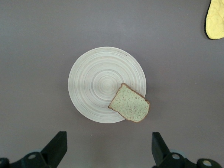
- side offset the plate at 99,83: Left by 0.07 m
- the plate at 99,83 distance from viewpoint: 0.58 m
